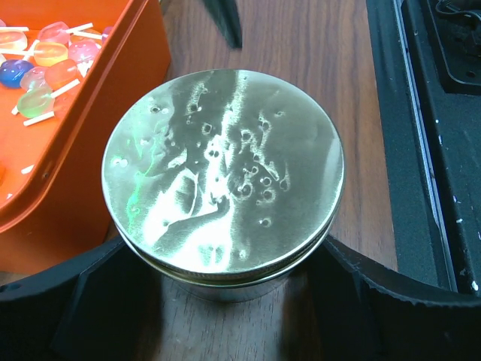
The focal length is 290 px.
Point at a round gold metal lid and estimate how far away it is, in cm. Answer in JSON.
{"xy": [222, 167], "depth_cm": 9.6}
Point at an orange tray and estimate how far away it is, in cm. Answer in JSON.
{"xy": [54, 214], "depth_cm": 11.3}
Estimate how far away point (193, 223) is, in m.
0.09
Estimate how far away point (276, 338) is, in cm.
12.9
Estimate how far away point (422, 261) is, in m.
0.15
